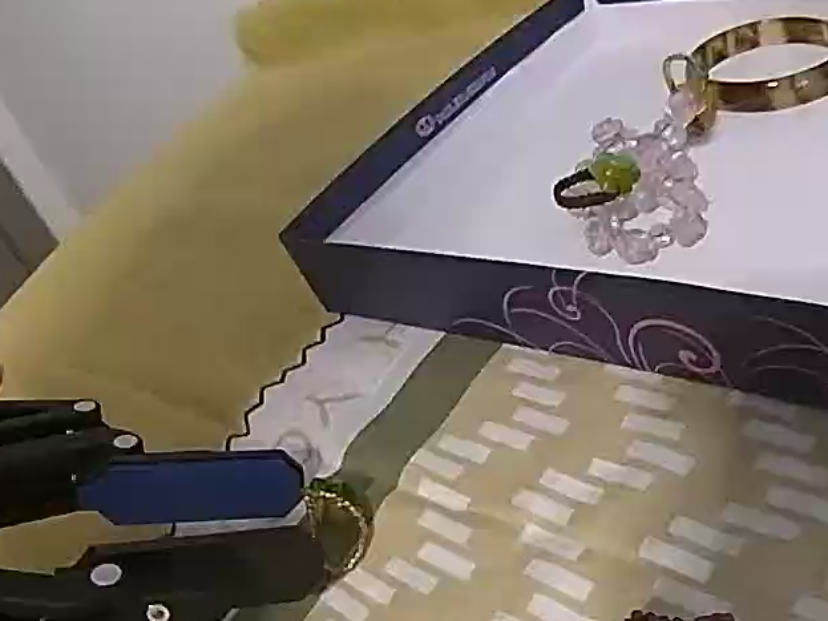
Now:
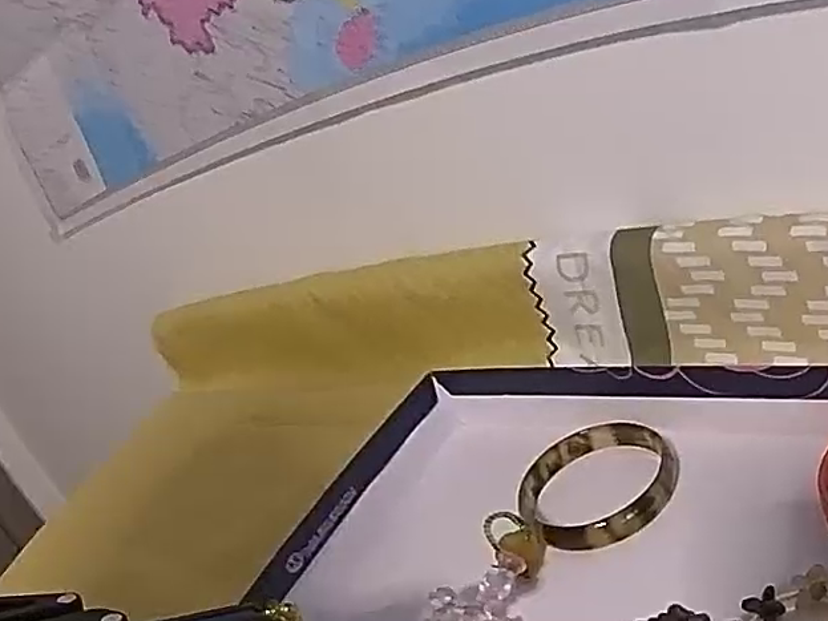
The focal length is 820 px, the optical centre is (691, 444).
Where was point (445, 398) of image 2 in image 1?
[593, 6]
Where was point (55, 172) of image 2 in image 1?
out of view
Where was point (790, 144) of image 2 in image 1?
out of view
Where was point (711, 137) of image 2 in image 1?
out of view
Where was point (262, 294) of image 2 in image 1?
out of view
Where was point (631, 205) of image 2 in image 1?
out of view
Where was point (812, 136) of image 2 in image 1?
out of view
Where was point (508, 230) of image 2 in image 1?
out of view
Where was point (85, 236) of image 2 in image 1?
out of view
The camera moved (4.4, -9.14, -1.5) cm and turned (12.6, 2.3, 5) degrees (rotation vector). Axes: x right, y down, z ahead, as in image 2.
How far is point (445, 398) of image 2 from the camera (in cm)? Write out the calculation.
Match in image 1: (593, 6)
Lens distortion: too large to triangulate
Depth ≈ 36.7 cm
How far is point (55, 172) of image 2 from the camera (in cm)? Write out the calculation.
Match in image 1: out of view, so can't triangulate
Depth ≈ 55.7 cm
